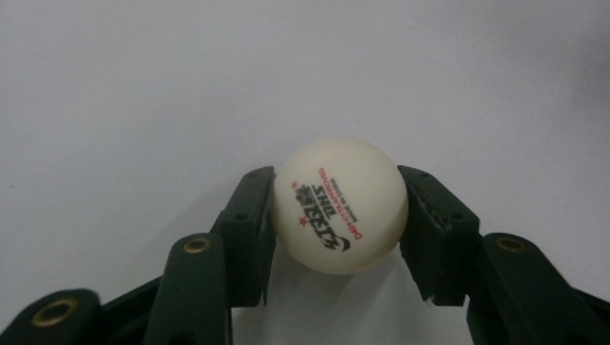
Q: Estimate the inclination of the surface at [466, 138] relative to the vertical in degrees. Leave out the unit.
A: 90
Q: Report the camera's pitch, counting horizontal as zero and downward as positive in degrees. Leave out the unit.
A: 59
